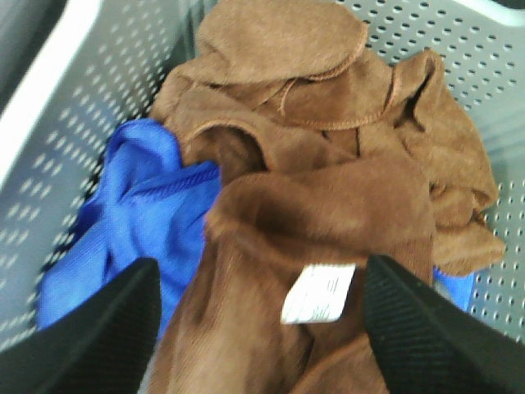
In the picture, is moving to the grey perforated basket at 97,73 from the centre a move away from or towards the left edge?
towards
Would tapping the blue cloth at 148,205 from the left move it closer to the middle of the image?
yes
